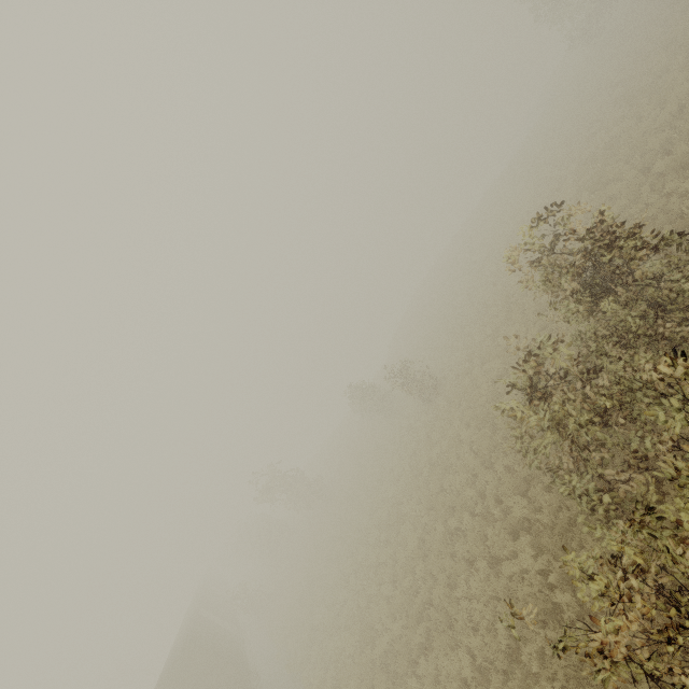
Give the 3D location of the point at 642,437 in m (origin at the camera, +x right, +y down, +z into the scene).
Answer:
(5.19, 1.63, 6.01)

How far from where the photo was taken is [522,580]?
8211 millimetres

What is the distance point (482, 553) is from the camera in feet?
31.3

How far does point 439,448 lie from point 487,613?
7416mm

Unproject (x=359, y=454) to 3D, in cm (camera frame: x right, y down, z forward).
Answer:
(117, 885, 2764)

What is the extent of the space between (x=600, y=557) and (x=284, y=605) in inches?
1073

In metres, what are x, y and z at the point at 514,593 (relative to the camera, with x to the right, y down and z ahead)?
(3.77, 5.54, 7.66)

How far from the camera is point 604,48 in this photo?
2727cm

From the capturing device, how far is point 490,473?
1162cm

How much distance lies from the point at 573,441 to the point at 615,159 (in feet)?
52.8

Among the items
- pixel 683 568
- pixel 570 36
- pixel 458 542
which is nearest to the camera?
pixel 683 568

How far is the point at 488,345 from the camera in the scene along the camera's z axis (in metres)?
17.4

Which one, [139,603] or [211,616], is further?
[139,603]

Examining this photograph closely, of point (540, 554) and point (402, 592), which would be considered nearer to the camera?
point (540, 554)

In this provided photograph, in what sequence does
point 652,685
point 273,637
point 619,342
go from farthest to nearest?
1. point 273,637
2. point 619,342
3. point 652,685

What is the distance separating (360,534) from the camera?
1922 centimetres

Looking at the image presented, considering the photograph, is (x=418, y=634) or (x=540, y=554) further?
(x=418, y=634)

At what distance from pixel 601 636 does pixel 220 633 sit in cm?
2662

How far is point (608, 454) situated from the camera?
244 inches

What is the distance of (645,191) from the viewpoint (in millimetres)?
12148
